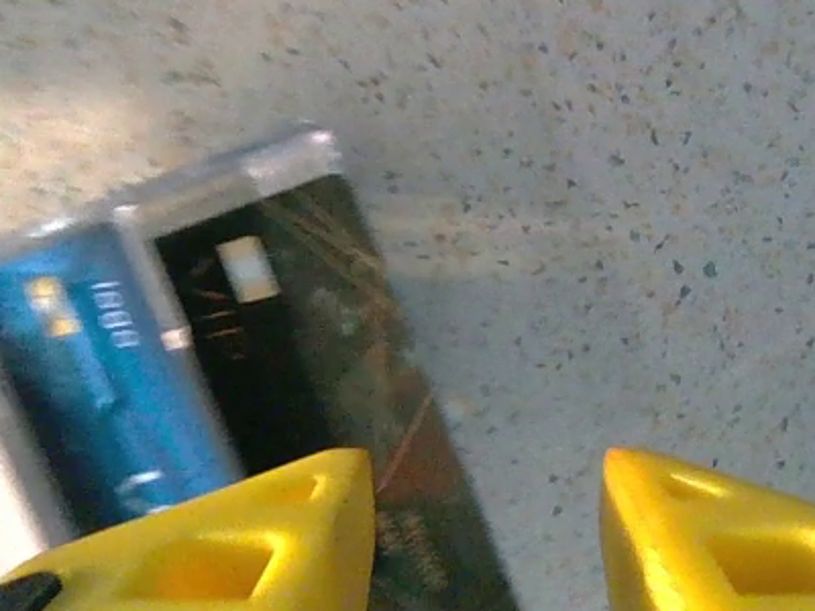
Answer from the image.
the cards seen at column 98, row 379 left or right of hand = left
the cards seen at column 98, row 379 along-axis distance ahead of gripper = 38mm
